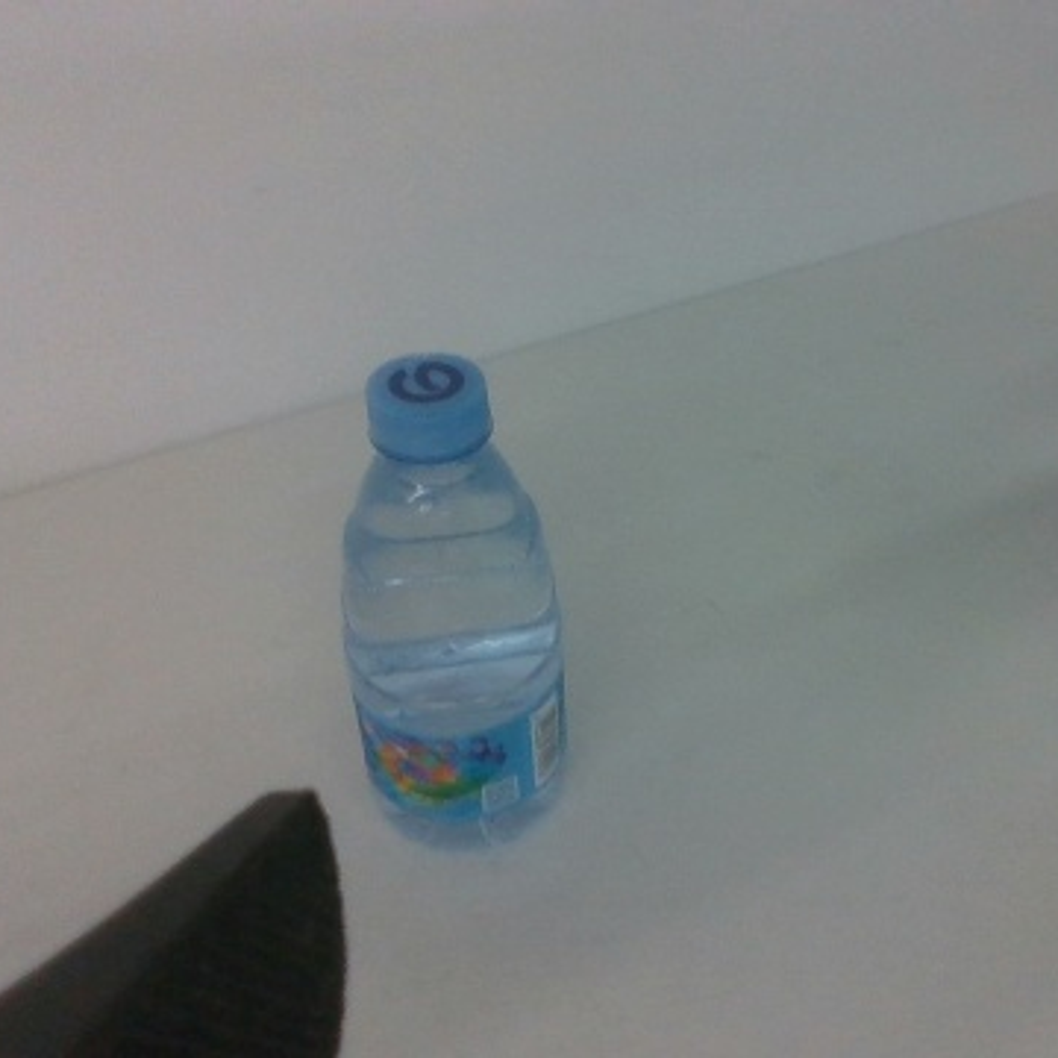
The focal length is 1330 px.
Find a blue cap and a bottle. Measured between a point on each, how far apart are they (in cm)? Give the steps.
Blue cap: at (430, 409), depth: about 35.1 cm
Bottle: at (451, 589), depth: about 37.3 cm
Gap in the image plane: about 4.8 cm
Depth gap = 37.3 - 35.1 = 2.2 cm
Distance = sqrt(gap in the image plane^2 + depth gap^2) = sqrt(4.8^2 + 2.2^2) = 5.3 cm
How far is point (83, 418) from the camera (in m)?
0.58
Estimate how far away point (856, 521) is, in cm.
60.2
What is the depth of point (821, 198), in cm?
73.7
